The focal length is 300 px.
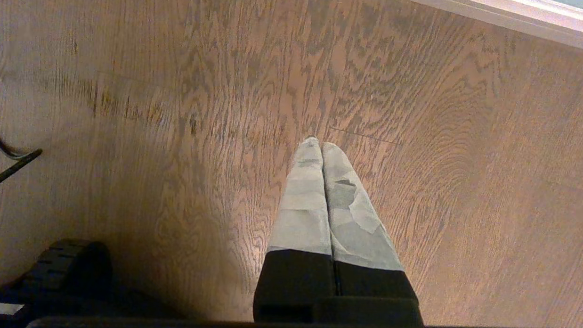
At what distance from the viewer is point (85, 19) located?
1.479 ft

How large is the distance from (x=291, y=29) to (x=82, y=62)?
32.5 centimetres

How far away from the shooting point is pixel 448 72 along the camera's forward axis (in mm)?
474

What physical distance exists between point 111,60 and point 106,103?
0.220ft

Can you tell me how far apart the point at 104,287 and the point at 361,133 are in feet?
1.67

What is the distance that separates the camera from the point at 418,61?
1.538 feet

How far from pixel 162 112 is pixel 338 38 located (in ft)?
0.98

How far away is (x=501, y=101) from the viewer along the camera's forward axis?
488 mm

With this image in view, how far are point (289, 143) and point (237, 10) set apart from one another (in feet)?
0.70

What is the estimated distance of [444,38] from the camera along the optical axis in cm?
46.1

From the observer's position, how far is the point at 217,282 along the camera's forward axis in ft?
1.83

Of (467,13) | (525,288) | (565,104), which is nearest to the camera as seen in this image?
(467,13)

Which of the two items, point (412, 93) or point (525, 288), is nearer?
point (412, 93)

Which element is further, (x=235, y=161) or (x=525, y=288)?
(x=525, y=288)

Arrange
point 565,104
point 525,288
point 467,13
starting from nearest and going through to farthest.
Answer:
point 467,13 → point 565,104 → point 525,288

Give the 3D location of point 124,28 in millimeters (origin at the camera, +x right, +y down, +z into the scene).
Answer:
(-251, -203, 454)

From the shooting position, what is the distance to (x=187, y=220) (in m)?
0.53

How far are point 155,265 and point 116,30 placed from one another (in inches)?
15.58

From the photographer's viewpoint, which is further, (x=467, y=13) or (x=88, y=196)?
(x=88, y=196)

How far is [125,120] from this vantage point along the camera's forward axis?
486 millimetres

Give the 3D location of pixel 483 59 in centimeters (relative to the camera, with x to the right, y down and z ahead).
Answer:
(29.9, -16.3, 47.0)

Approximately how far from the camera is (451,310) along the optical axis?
58.7cm

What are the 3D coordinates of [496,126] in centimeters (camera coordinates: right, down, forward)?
(33.7, -6.2, 49.8)
